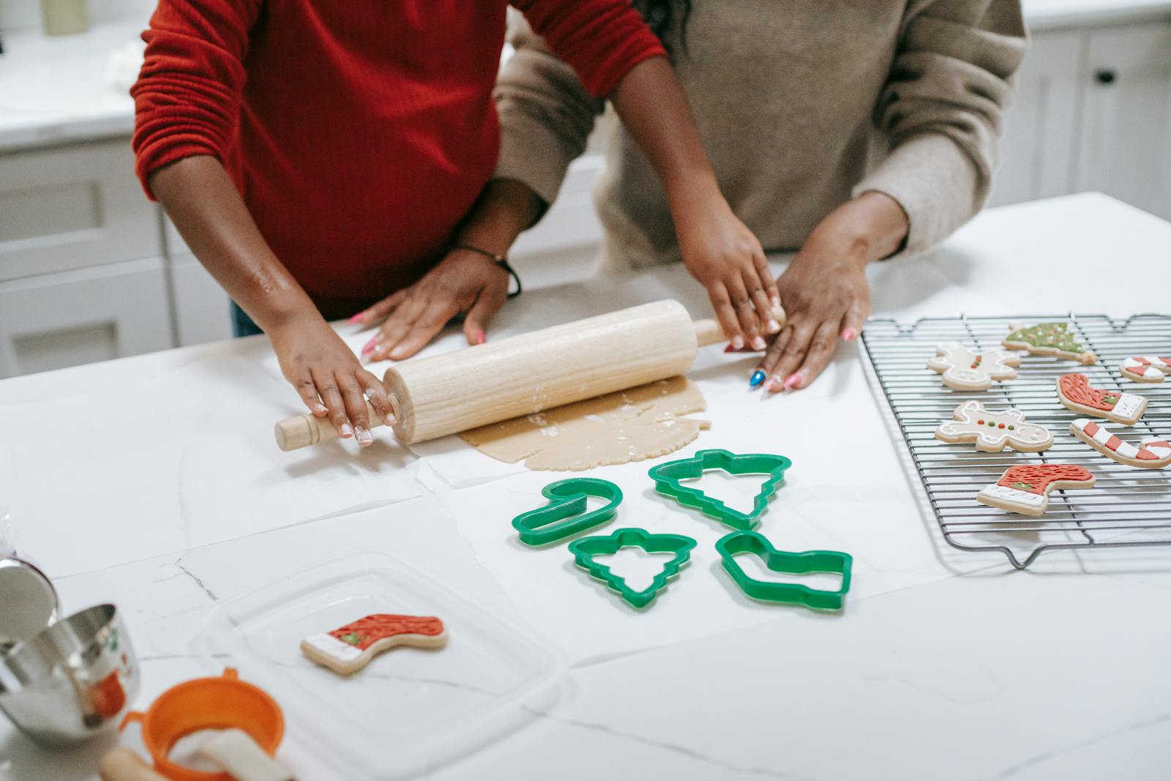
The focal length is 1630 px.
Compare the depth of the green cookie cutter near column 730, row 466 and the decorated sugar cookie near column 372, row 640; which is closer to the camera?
the decorated sugar cookie
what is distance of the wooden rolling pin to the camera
1.26 m
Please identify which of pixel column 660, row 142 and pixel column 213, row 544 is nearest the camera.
pixel column 213, row 544
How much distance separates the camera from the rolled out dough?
1.26 m
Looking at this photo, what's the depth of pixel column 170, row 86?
1.23 m
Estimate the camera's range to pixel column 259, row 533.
1.13 m
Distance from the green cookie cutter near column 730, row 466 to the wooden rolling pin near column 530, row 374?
0.18 m
